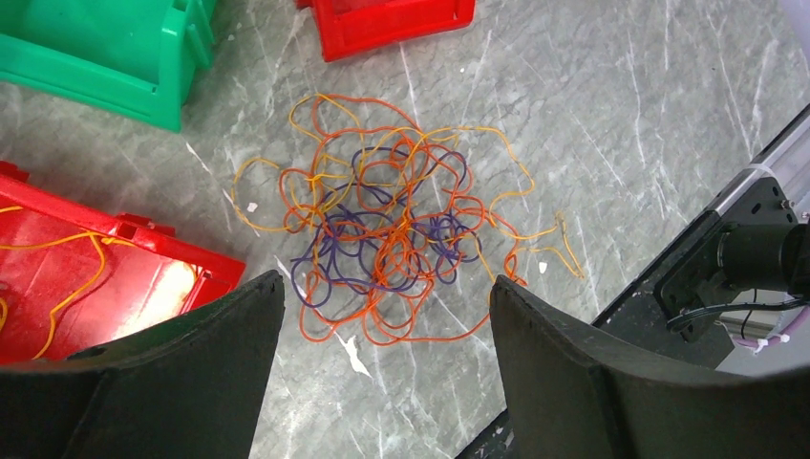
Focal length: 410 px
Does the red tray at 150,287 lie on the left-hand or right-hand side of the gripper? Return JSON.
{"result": "left"}
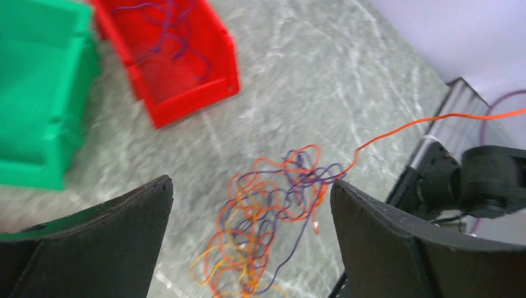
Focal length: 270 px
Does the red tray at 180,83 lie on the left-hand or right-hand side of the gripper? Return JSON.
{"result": "left"}
